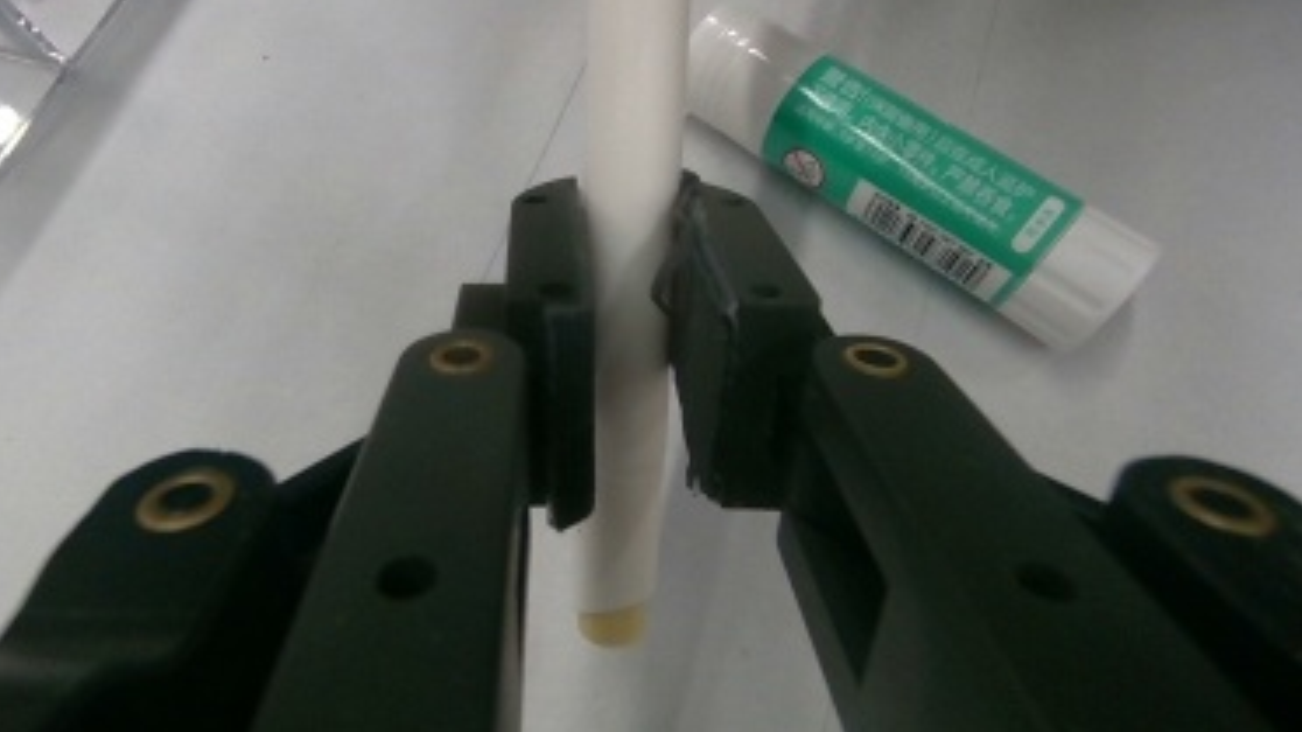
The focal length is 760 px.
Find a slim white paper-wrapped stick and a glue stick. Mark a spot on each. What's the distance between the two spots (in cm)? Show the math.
Slim white paper-wrapped stick: at (628, 197), depth: about 9.1 cm
Glue stick: at (988, 222), depth: about 13.8 cm
Offset across the image: about 6.9 cm
Depth offset = 13.8 - 9.1 = 4.7 cm
Straight-line distance = sqrt(offset across the image^2 + depth offset^2) = sqrt(6.9^2 + 4.7^2) = 8.3 cm
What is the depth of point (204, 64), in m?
0.210
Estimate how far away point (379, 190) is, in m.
0.186
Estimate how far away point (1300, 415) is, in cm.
14.1
